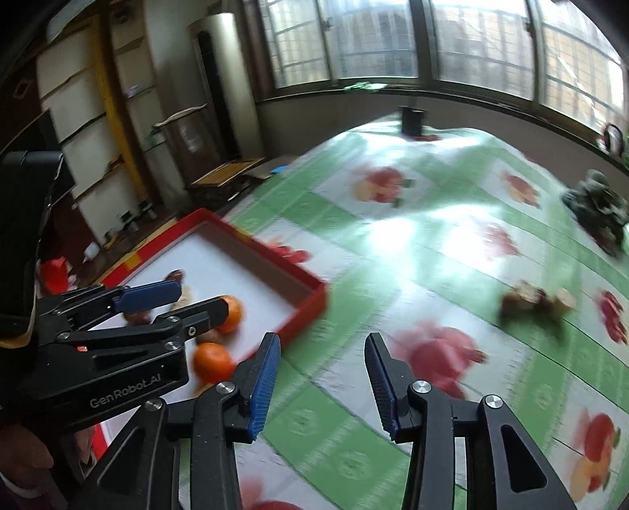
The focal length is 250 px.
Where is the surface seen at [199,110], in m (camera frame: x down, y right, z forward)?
(-1.049, -0.809, 1.415)

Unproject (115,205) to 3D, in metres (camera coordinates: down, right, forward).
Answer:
(-0.428, -1.544, 1.462)

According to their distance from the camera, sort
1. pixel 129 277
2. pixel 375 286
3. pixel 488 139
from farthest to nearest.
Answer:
pixel 488 139 → pixel 129 277 → pixel 375 286

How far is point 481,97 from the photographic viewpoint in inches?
34.21

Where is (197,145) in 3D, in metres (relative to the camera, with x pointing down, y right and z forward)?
(-0.787, -0.818, 1.497)

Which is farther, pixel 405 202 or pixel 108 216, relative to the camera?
pixel 108 216

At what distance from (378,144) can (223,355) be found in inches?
16.55

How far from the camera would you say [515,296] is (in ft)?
0.564

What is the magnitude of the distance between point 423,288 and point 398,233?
0.303 feet

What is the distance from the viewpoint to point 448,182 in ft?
1.145

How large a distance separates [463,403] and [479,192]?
15.07 inches

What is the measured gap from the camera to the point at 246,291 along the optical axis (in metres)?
0.249

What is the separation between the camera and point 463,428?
0.055m

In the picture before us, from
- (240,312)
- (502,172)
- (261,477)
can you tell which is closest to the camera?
(261,477)

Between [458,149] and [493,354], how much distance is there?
1.283ft

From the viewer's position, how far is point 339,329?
8.14 inches

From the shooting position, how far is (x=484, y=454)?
40mm

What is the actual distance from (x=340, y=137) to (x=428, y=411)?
485mm

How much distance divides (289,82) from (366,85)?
903mm

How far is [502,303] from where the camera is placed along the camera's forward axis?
0.177 meters

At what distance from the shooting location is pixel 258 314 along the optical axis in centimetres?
22.5

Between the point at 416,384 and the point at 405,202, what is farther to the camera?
the point at 405,202
